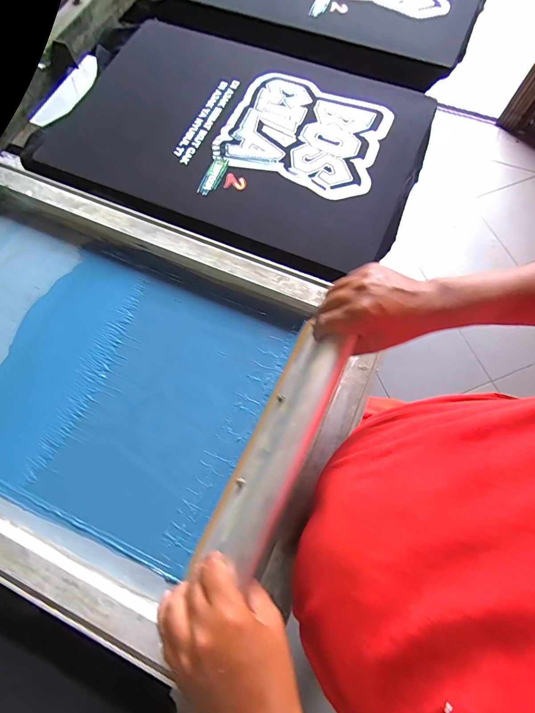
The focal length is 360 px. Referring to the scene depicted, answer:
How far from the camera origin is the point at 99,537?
41.4 cm

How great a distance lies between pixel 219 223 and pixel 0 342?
360 millimetres

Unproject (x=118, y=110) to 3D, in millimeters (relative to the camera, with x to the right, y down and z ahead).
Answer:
(-281, -462, 667)

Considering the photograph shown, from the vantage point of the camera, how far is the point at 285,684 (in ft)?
0.83

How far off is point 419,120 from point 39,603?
880 millimetres

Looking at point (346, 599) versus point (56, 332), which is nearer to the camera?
point (346, 599)

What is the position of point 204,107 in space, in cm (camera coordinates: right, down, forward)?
(-11.1, -44.0, 62.9)

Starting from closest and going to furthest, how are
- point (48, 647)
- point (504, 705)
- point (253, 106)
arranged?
1. point (504, 705)
2. point (48, 647)
3. point (253, 106)

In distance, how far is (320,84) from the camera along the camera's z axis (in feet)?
2.15

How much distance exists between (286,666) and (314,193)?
0.58 metres

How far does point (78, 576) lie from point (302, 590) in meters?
0.24

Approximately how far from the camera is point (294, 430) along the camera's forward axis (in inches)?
12.72

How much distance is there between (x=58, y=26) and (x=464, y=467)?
0.92 m

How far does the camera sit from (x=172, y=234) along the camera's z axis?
1.709 ft

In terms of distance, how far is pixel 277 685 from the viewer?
251 millimetres

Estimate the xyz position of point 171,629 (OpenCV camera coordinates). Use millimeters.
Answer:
(-74, 209, 271)

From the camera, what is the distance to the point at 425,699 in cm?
19.8

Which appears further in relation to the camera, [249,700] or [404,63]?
[404,63]

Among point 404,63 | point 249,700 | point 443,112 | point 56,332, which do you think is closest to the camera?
point 249,700

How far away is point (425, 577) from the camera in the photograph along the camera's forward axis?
220mm

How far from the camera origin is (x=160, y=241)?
51.8 cm

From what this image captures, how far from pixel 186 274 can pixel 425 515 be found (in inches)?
16.92

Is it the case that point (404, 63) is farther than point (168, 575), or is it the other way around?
point (404, 63)
